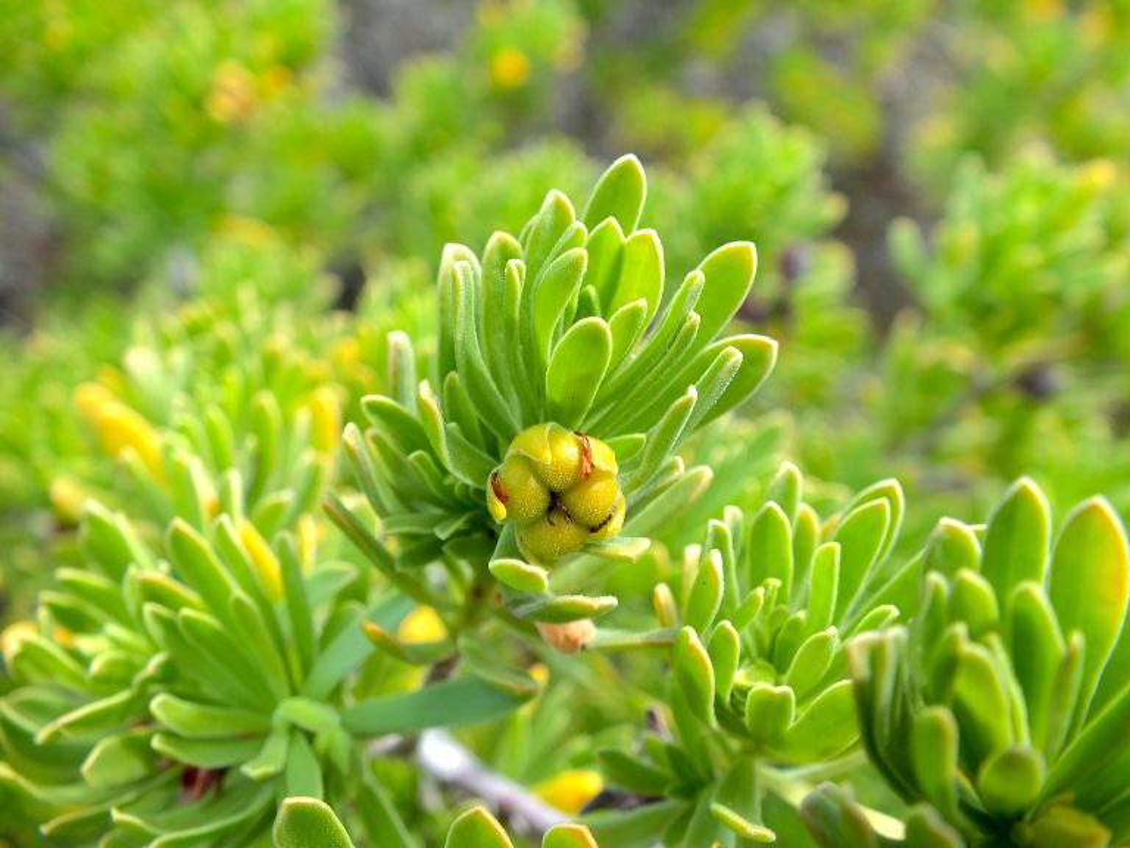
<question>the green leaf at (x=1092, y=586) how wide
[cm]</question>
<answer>0.5 cm</answer>
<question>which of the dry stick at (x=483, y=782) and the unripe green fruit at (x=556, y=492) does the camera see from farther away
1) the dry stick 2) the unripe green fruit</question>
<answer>1</answer>
